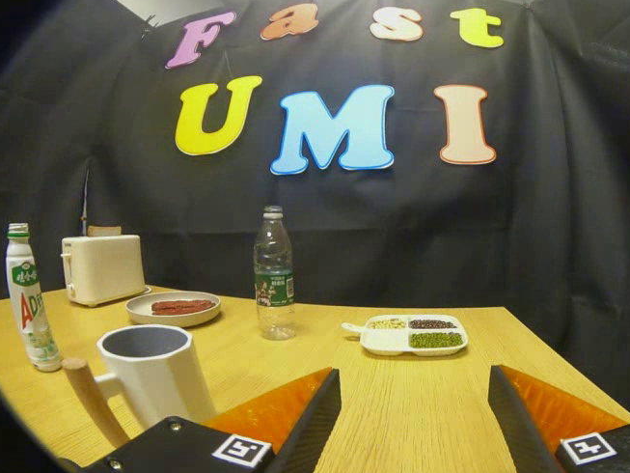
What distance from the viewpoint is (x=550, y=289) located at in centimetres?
61.2

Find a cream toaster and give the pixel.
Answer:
(102, 267)

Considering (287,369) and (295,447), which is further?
(287,369)

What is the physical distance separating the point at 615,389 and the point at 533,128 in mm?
828

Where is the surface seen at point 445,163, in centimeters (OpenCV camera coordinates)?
(33.3, -22.7, 76.8)

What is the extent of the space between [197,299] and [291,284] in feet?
0.951

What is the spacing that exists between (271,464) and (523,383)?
106 millimetres

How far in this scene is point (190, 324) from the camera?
0.517m

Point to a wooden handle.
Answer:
(94,401)

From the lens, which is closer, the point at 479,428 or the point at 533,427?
the point at 533,427

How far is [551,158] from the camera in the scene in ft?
2.022

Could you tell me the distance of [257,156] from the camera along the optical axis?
0.909 m

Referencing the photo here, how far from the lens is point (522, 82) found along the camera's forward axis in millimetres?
676

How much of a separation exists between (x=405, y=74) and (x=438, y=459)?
1.025 m

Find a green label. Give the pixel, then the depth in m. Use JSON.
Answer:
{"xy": [274, 283], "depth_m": 0.485}

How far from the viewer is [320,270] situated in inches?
33.19

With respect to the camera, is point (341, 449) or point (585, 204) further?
point (585, 204)

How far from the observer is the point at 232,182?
0.917 m

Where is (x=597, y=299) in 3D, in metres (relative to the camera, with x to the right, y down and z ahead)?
(0.629, 0.169, 0.495)

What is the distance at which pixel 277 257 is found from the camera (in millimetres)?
492
